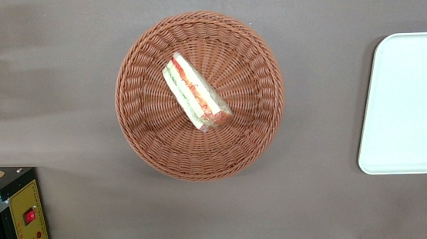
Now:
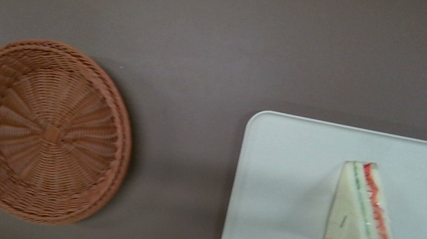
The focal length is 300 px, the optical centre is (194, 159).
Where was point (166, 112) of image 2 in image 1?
[297, 57]
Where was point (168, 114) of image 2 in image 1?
[299, 58]
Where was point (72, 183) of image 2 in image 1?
[221, 140]
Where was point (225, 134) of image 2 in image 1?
[354, 65]
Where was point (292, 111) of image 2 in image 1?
[416, 29]
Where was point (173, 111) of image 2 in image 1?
[304, 54]
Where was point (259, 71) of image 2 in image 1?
out of view
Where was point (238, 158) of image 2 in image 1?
[367, 84]
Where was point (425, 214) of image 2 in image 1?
out of view
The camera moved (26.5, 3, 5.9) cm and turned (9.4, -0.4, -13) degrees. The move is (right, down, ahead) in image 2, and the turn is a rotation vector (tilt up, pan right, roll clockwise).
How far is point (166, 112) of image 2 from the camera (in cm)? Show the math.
Same point in image 1: (297, 57)
Lens distortion: small
Corrected for the turn = (297, 57) rotated by (-9.4, 0.4, 13) degrees = (310, 134)
Shift in x = 310 - 166 = 144 px
Pixels from centre = 310 - 194 = 116 px
Depth = (focal length * move right - pixels from centre * move ahead) / shift = (300 * 26.5 - 116 * 5.9) / 144 = (7950 - 684.4) / 144 = 7265.6 / 144 = 50.5 cm
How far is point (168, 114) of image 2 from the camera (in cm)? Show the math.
Same point in image 1: (299, 58)
Lens distortion: small
Corrected for the turn = (299, 58) rotated by (-9.4, 0.4, 13) degrees = (312, 135)
Shift in x = 312 - 168 = 144 px
Pixels from centre = 312 - 194 = 118 px
Depth = (focal length * move right - pixels from centre * move ahead) / shift = (300 * 26.5 - 118 * 5.9) / 144 = (7950 - 696.2) / 144 = 7253.8 / 144 = 50.4 cm
